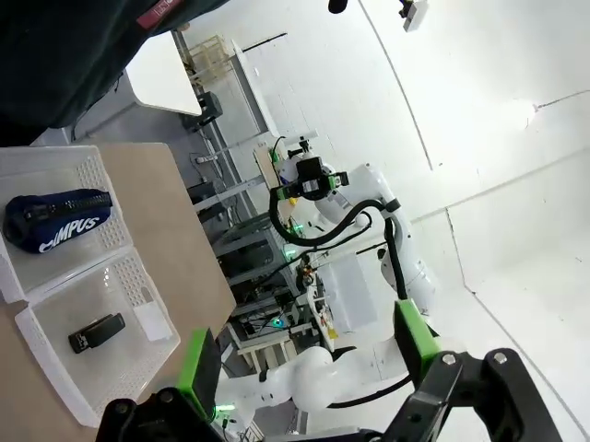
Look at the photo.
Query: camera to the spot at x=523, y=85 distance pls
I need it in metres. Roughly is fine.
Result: 3.54 metres
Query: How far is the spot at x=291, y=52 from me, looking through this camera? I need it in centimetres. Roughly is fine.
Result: 396 centimetres
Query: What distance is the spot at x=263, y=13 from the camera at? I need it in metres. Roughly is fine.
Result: 3.84 metres
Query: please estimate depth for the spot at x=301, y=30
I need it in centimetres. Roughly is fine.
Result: 385 centimetres
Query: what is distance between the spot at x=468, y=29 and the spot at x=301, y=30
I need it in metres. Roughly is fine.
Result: 2.25 metres
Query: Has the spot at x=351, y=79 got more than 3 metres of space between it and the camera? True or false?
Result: true
